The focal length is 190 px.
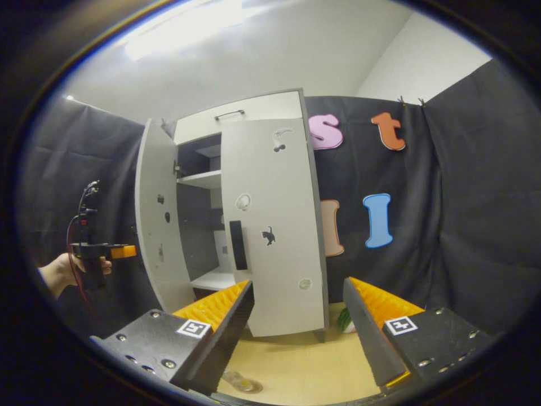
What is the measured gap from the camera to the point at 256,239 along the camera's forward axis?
505mm

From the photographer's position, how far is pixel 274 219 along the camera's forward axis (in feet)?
1.657

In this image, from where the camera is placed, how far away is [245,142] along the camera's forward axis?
0.519 metres

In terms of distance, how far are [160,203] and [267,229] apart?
0.368 metres

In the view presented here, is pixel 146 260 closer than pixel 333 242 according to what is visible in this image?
Yes

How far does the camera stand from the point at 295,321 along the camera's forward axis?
47.1 centimetres

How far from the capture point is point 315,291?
47.1cm

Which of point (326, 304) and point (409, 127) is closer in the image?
point (326, 304)

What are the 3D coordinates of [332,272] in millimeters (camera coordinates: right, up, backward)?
(315, -414, -843)

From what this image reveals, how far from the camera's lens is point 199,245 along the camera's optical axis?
2.430ft

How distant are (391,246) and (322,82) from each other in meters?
2.423

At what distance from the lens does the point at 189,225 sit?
682 millimetres

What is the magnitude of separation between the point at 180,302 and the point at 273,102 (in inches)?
34.59

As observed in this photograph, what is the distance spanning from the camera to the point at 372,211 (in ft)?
2.638

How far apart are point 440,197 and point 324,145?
77.8cm

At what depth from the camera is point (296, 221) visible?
497 millimetres

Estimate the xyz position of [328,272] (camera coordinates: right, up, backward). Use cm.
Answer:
(29.7, -41.4, -84.7)

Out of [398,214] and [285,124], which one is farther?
[398,214]

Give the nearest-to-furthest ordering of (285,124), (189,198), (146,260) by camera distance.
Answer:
(146,260) < (285,124) < (189,198)

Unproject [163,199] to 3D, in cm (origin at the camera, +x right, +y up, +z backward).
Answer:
(-36.5, 1.6, -53.7)

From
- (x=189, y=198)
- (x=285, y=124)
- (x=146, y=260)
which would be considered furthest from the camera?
(x=189, y=198)

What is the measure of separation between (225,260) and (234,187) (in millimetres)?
541

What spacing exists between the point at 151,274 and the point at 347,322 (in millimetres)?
777
